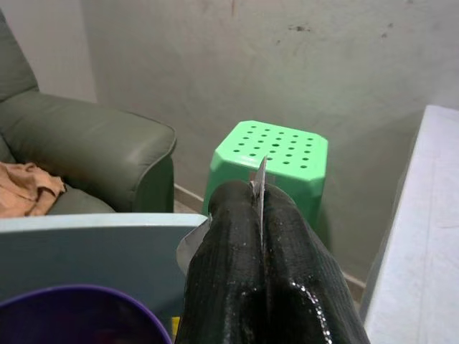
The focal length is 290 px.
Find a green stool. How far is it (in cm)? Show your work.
Pixel: (295, 152)
Edge pixels: (211, 164), (323, 184)
Size in pixels = √((323 − 211)² + (184 − 164)²) = 114 px
Physical size ≈ 25.1 cm
Depth = focal length × physical size ÷ size in pixels = 290 × 25.1 ÷ 114 = 63.9 cm
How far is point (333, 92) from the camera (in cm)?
81.0
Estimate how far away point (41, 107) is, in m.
0.871
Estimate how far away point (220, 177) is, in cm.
66.6
